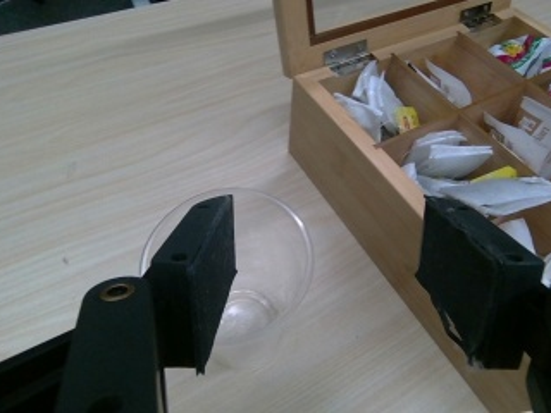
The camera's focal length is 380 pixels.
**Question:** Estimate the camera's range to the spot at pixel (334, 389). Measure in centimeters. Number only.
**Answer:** 21.2

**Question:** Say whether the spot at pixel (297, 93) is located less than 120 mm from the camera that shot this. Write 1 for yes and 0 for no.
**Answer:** 0

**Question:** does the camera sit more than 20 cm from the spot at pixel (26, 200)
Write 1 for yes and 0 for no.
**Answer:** 1

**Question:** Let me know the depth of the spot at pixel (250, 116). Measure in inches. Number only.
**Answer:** 13.4

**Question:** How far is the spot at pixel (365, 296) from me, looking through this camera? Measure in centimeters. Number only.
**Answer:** 24.3

